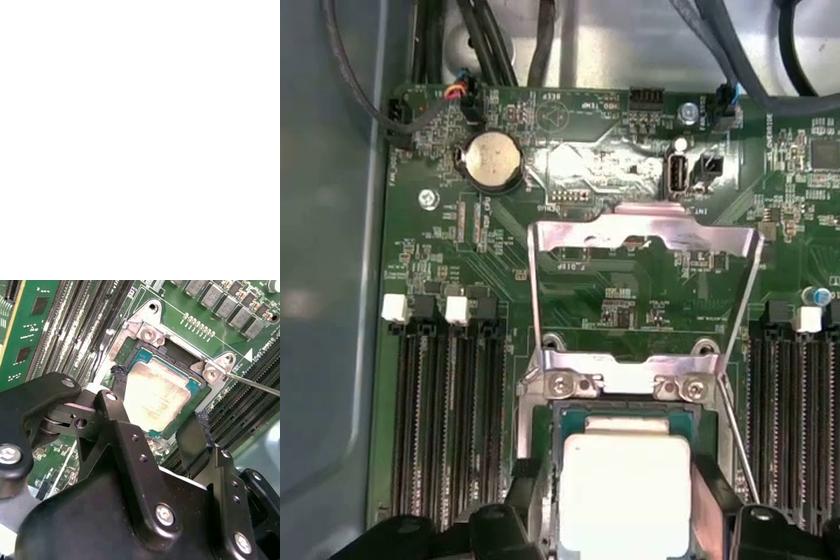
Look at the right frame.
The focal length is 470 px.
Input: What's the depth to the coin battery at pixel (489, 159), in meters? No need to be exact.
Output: 0.17 m.
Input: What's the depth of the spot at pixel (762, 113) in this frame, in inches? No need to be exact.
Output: 7 in.
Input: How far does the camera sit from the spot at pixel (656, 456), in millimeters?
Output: 147 mm.
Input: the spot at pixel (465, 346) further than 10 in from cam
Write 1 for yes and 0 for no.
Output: 0
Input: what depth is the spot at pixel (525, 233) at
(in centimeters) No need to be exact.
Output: 17 cm.
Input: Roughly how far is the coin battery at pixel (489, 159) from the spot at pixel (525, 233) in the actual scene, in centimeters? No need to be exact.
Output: 3 cm.
